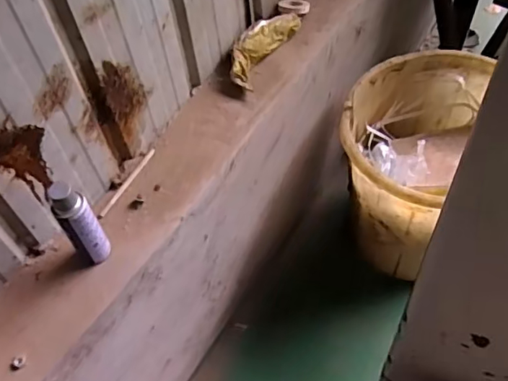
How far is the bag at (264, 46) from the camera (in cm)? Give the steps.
Endpoints: (293, 13), (237, 85)
Real size ≈ 19.1 cm
Size in pixels = √((293 − 237)² + (85 − 13)²) = 91 px
Focal length ≈ 530 px
Distance = focal length × real size ÷ size in pixels = 530 × 19.1 ÷ 91 = 111.2 cm
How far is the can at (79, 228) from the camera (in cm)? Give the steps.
Endpoints: (54, 181), (105, 260)
Real size ≈ 14.6 cm
Size in pixels = √((105 − 54)² + (260 − 181)²) = 94 px
Distance = focal length × real size ÷ size in pixels = 530 × 14.6 ÷ 94 = 82.3 cm
